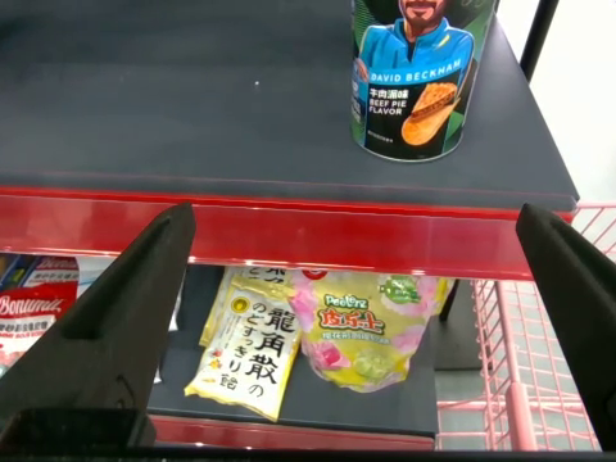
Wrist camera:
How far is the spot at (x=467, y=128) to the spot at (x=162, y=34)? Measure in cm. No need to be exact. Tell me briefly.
Somewhere around 28 centimetres.
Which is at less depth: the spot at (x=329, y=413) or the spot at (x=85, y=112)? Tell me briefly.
Closer: the spot at (x=85, y=112)
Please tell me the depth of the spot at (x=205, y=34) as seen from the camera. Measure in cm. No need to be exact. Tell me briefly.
About 37 centimetres.
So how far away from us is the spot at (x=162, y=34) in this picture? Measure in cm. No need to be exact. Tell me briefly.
38 centimetres.
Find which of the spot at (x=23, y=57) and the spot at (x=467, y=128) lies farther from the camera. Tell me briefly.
The spot at (x=23, y=57) is more distant.
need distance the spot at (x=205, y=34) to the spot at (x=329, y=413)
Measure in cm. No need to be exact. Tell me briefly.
About 46 centimetres.
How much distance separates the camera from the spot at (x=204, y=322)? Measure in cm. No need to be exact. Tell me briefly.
About 64 centimetres from the camera.
